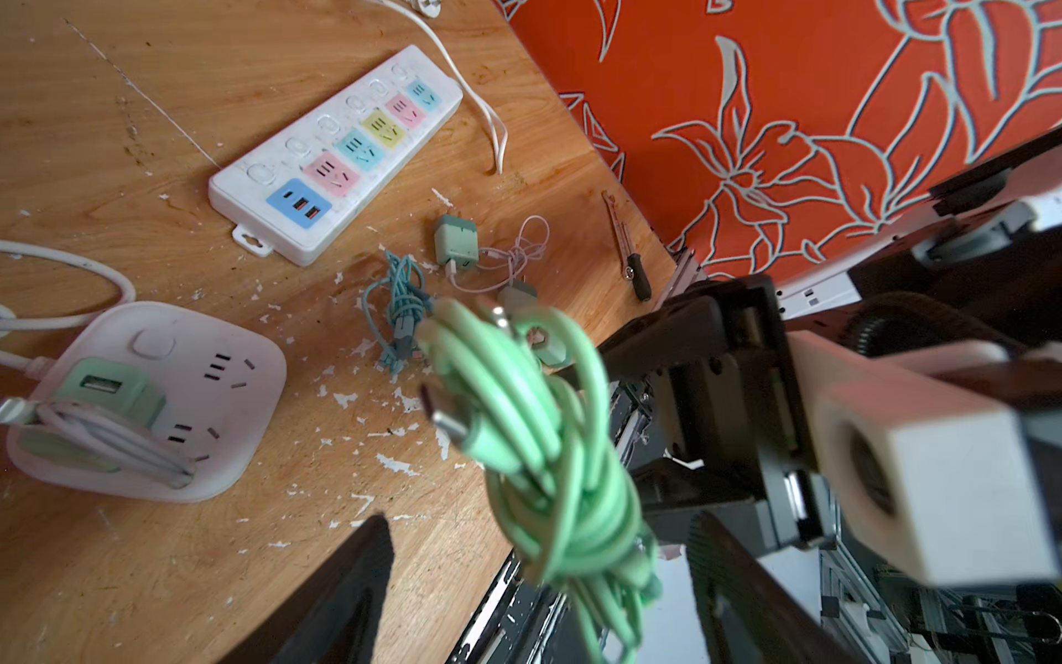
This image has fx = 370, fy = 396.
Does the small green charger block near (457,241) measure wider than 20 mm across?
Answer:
Yes.
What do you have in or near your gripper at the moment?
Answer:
A bundled light green cable
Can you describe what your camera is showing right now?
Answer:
A bundled light green cable is in front of me, above a worn wooden surface with white power strips, chargers and other cables, beside a red panel with a floral line pattern.
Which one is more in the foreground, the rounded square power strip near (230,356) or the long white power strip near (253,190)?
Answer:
rounded square power strip
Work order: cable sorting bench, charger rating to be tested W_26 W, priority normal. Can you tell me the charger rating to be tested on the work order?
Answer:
W_26 W
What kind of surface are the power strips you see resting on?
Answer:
They are on a worn wooden surface with scuffs and pale flecks.
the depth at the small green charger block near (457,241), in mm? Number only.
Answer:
387
